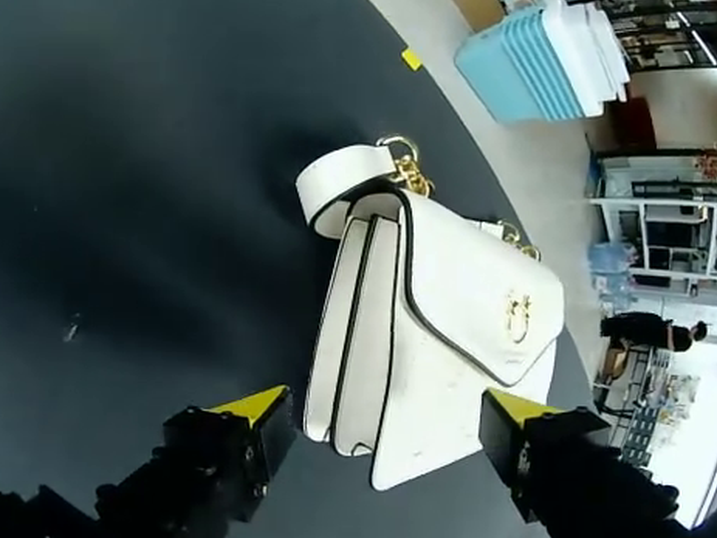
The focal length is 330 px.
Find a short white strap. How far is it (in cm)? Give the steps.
Position in the image: (325, 185)
Opposite edges: (306, 221), (369, 146)
Size in pixels = √((369 − 306)² + (221 − 146)²) = 98 px
True size ≈ 4.1 cm
Distance = focal length × true size / size in pixels = 330 × 4.1 / 98 = 13.8 cm
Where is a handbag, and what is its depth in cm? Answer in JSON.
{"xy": [442, 312], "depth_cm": 14.0}
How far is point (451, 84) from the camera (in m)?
1.393
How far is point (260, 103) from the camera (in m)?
0.147
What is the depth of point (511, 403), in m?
0.090
